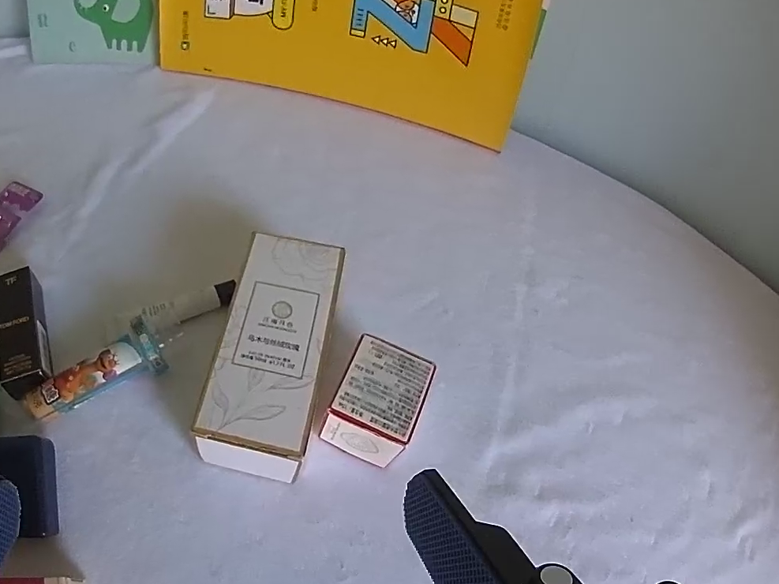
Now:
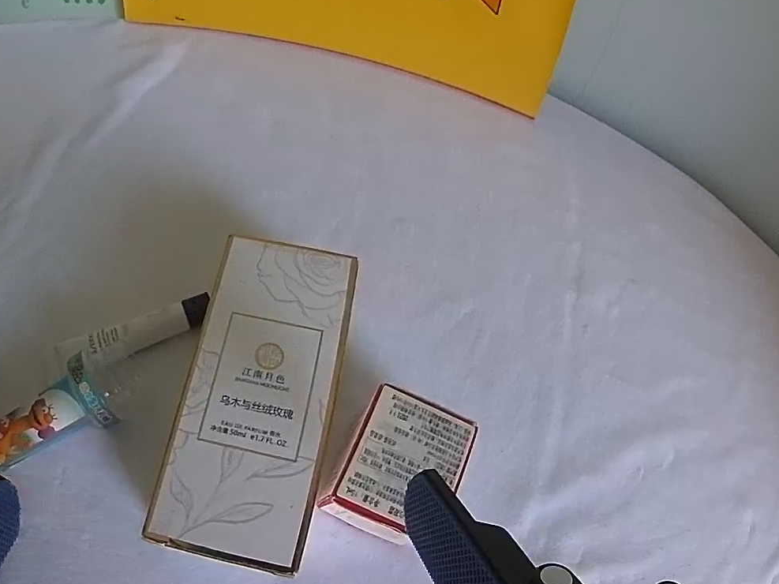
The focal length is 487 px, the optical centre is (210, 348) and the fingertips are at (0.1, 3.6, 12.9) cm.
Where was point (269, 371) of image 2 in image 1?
[282, 319]
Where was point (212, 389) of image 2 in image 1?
[242, 330]
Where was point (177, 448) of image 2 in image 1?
[217, 369]
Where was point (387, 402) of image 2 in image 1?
[366, 345]
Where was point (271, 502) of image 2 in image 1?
[284, 405]
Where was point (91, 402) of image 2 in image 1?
[149, 349]
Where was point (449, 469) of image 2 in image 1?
[414, 392]
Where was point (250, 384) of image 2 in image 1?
[268, 328]
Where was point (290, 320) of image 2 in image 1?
[296, 287]
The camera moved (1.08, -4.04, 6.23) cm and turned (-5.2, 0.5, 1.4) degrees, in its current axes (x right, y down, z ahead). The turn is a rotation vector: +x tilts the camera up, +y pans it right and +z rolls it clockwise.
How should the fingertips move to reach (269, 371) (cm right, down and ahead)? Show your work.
Match in image 1: (282, 319)
Lens distortion: small
Corrected for the turn = (282, 319) rotated by (5.2, -0.5, -1.4) degrees = (277, 273)
Shift in y = 273 − 371 = -98 px
Pixels from centre = 273 − 348 = -75 px
Depth = (focal length × move down − pixels from centre × move ahead) ÷ shift = (487 × (-4.04) − (-75) × 6.23) ÷ (-98) = (-1967.48 − (-467.25)) ÷ (-98) = -1500.23 ÷ (-98) = 15.3 cm
Right of the camera = (x − centre x) × depth ÷ focal length = (269 − 210) × 15.3 ÷ 487 = 1.9 cm
Down from the camera = (y − centre y) × depth ÷ focal length = (371 − 348) × 15.3 ÷ 487 = 0.7 cm
From the fingertips = (right, down, depth) − fingertips = (1.9, 0.7, 15.3) − (0.1, 3.6, 12.9) = (1.8, -2.9, 2.4) cm
Between the fingers? no
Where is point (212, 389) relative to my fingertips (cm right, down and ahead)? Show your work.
Match in image 1: (242, 330)
Lens distortion: small
Corrected for the turn = (242, 330) rotated by (5.2, -0.5, -1.4) degrees = (237, 285)
Shift in y = 285 − 389 = -104 px
Pixels from centre = 285 − 348 = -63 px
Depth = (focal length × move down − pixels from centre × move ahead) ÷ shift = (487 × (-4.04) − (-63) × 6.23) ÷ (-104) = (-1967.48 − (-392.49)) ÷ (-104) = -1574.99 ÷ (-104) = 15.1 cm
Right of the camera = (x − centre x) × depth ÷ focal length = (212 − 210) × 15.1 ÷ 487 = 0.1 cm
Down from the camera = (y − centre y) × depth ÷ focal length = (389 − 348) × 15.1 ÷ 487 = 1.3 cm
From the fingertips = (right, down, depth) − fingertips = (0.1, 1.3, 15.1) − (0.1, 3.6, 12.9) = (0.0, -2.3, 2.2) cm
Between the fingers? no
